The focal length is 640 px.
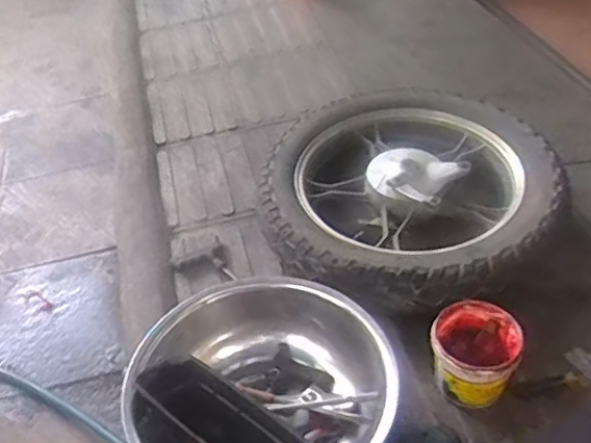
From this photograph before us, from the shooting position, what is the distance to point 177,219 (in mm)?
1306

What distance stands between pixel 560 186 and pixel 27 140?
1.211 m

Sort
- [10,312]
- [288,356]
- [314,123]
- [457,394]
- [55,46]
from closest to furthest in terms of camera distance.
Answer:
[457,394], [288,356], [10,312], [314,123], [55,46]

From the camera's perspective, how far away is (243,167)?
55.93 inches

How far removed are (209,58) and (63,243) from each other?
27.76 inches

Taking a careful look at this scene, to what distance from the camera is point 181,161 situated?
1.442 metres

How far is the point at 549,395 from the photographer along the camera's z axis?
972mm

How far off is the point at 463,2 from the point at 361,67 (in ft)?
1.957

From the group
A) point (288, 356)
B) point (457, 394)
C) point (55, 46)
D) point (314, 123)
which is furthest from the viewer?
point (55, 46)

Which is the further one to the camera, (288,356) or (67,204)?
(67,204)

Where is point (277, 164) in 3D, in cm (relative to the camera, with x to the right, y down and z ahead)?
(-3.6, -11.1, 124.8)

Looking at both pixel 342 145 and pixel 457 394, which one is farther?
pixel 342 145

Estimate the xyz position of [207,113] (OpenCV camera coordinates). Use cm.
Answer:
(-21.9, -26.8, 158.1)

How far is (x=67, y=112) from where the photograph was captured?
1.628m

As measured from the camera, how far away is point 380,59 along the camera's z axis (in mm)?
1695

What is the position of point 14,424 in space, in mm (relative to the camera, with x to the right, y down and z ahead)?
(-453, 328, 1009)

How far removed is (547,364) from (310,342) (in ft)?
1.189

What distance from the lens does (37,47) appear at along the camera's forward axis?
1.856m

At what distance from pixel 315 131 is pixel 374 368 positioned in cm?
53.8

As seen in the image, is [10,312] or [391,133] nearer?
[10,312]

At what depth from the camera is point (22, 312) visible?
1.173 m

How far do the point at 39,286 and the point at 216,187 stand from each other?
1.364 feet

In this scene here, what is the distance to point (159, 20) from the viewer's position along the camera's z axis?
1918 mm
